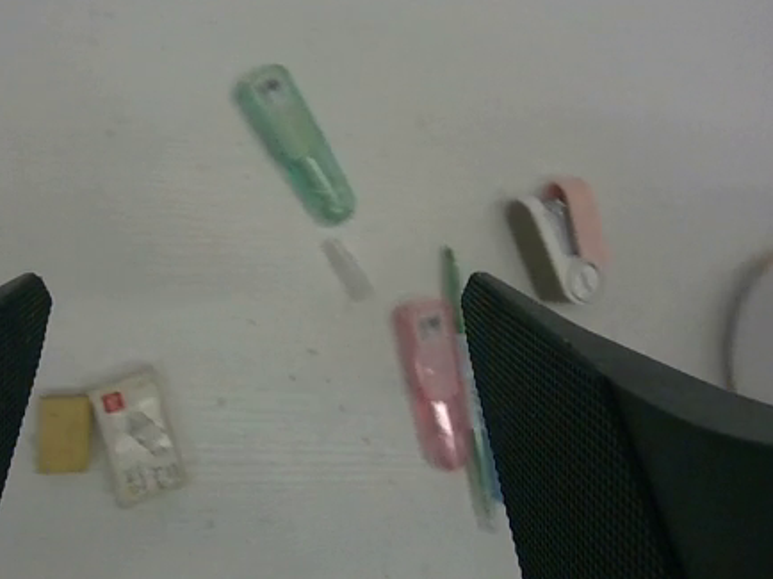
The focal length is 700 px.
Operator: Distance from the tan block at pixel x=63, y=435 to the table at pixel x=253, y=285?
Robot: around 10.9 cm
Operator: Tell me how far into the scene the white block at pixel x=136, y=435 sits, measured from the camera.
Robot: around 30.4 cm
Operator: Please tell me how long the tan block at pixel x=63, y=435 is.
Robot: around 3.4 cm
